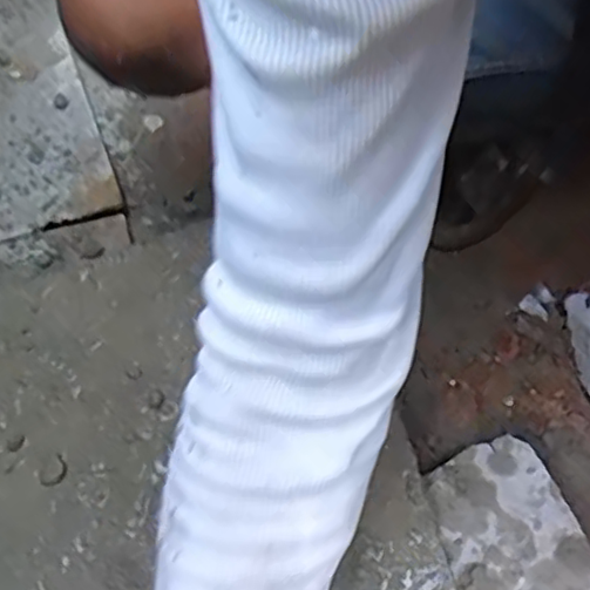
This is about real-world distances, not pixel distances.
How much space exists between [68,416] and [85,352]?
0.065 metres

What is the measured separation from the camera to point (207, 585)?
32.4cm

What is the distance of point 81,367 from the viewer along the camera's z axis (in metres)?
0.637

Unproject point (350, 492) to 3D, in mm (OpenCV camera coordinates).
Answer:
(27, 98, 337)

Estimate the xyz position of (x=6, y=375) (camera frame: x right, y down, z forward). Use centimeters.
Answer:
(-26.2, 7.8, 65.0)

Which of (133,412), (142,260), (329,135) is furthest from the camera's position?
(142,260)

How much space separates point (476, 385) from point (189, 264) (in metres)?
0.292

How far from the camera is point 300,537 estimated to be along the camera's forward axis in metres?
0.328

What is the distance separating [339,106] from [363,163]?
2.3 cm

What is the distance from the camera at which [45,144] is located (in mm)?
825

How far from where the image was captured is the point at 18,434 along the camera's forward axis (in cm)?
62.2

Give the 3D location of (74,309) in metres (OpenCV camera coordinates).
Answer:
(-0.204, 0.018, 0.671)

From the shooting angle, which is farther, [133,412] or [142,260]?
[142,260]

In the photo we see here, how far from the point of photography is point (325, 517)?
332 millimetres

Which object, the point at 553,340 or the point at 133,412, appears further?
the point at 553,340

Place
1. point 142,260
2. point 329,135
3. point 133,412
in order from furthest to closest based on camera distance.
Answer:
point 142,260 → point 133,412 → point 329,135

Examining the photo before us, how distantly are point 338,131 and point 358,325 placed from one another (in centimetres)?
8.5

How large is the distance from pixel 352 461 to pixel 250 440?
0.052 metres

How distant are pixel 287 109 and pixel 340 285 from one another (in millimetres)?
71

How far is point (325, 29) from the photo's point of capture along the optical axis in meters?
0.226

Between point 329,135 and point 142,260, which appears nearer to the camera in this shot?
point 329,135

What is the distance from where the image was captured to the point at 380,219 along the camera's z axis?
27.0 centimetres

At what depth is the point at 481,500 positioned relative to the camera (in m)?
0.552
